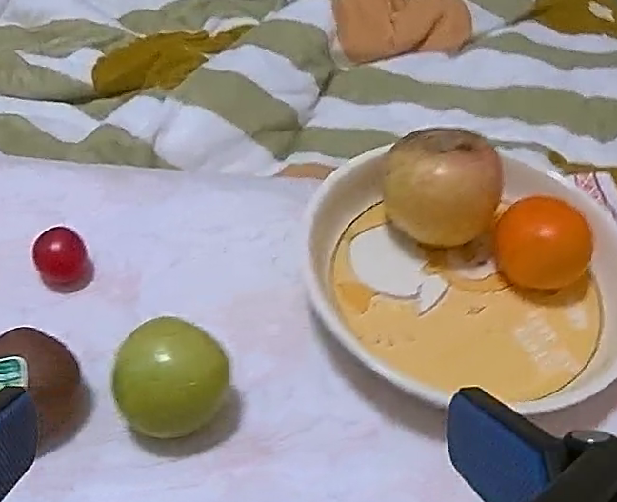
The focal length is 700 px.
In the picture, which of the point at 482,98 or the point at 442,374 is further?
the point at 482,98

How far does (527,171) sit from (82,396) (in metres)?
0.300

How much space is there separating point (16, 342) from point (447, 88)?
71.7 centimetres

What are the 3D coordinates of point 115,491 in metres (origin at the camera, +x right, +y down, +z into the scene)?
(-0.086, 0.111, 0.305)

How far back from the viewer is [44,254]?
0.377m

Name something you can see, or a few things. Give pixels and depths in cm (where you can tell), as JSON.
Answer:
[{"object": "pink floral cloth", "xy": [266, 499], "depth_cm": 31.1}, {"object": "yellow apple", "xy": [441, 187], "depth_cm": 38.4}, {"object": "striped flowered duvet", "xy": [131, 22], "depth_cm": 96.2}, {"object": "cream plate", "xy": [350, 298]}, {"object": "orange", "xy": [544, 241], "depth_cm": 38.3}]

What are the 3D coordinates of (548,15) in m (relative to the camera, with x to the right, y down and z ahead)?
(0.387, -0.366, 1.041)

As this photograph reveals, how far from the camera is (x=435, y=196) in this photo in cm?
38.5

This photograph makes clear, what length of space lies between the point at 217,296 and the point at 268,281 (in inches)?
1.20

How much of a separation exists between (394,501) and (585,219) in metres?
0.194

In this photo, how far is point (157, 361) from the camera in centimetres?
30.6

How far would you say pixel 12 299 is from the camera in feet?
1.237

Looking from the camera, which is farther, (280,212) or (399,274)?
(280,212)

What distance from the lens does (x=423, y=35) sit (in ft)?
3.139

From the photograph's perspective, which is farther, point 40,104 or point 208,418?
point 40,104

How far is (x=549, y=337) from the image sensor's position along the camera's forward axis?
381 millimetres

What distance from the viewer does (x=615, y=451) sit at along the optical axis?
0.089 m

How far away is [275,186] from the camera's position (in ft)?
1.526
